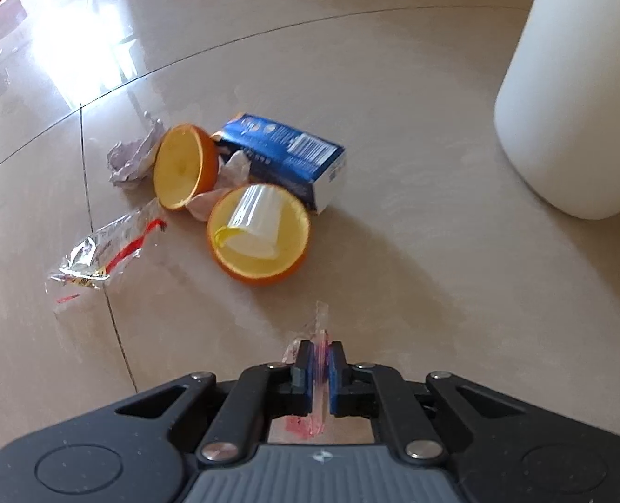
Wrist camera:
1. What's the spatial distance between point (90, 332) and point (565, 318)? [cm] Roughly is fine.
41
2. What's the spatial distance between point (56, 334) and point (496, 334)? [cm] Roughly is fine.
37
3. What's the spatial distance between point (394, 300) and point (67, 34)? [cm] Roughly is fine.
80
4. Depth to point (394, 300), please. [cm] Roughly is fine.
25
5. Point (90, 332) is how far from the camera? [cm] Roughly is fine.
24
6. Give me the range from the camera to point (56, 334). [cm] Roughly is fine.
24
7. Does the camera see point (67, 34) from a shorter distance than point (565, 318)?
nope
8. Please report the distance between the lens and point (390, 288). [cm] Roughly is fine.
26
